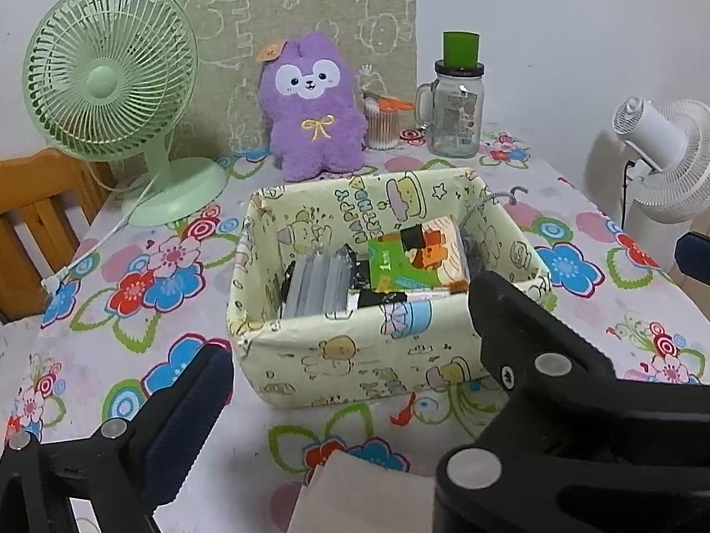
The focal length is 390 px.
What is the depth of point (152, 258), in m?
0.394
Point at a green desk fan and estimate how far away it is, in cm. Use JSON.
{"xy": [110, 60], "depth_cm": 28.3}
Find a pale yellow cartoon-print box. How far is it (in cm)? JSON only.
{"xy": [381, 351], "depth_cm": 21.4}
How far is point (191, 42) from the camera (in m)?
0.339
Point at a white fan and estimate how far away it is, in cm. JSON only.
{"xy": [680, 141], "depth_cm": 59.1}
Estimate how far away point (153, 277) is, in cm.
36.7
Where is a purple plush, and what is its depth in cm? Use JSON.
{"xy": [308, 88], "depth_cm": 48.7}
